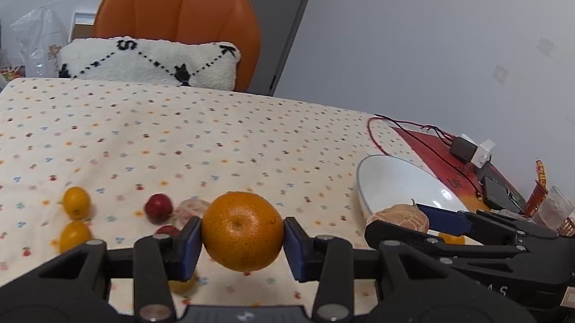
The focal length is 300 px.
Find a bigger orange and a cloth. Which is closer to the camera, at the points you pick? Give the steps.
Bigger orange: at (242, 231), depth ≈ 13.2 cm
Cloth: at (92, 58), depth ≈ 60.7 cm
Depths: 13.2 < 60.7
Answer: bigger orange
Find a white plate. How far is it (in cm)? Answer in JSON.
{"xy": [387, 182], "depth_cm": 37.8}
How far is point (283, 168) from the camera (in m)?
0.36
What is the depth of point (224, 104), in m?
0.46
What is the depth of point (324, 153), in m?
0.42
